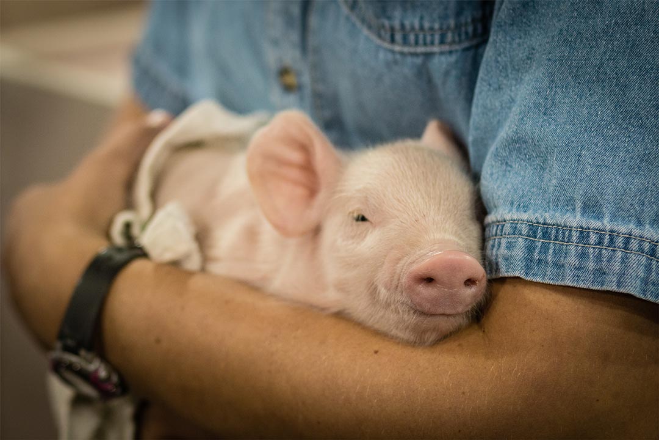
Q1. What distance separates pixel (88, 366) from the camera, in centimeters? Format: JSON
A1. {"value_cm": 46.2}

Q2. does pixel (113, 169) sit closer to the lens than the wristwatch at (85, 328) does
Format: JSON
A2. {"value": false}

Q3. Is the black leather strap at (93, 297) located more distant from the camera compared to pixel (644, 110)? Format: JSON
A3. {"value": true}

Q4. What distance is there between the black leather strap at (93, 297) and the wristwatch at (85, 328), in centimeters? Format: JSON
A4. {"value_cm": 1.6}

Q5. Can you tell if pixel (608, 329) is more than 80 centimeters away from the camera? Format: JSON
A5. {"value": false}

